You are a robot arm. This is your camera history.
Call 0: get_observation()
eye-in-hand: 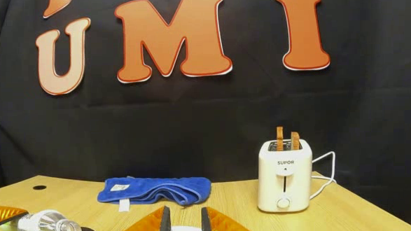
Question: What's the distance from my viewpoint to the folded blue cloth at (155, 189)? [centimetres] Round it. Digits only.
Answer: 58

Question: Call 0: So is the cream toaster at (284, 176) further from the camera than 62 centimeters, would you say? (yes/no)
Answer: no

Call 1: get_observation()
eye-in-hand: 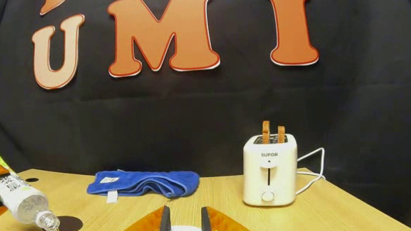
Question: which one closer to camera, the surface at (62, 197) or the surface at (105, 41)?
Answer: surface at (62, 197)

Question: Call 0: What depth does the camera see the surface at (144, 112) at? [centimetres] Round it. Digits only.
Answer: 68

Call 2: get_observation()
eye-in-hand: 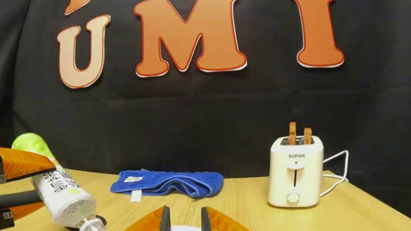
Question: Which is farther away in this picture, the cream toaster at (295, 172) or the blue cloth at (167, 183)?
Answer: blue cloth

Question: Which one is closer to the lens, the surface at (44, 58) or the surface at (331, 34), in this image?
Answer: surface at (331, 34)

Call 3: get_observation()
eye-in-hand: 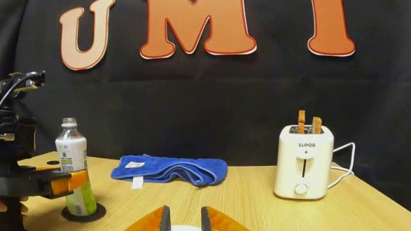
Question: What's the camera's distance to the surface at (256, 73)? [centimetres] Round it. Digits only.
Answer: 61

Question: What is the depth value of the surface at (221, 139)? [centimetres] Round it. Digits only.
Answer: 67

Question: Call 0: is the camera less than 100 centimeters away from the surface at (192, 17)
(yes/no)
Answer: yes

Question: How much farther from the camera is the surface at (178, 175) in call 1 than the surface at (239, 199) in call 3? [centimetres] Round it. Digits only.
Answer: 18

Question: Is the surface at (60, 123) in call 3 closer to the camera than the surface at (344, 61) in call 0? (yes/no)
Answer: no

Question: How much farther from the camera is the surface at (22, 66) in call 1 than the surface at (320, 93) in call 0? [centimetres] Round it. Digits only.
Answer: 15

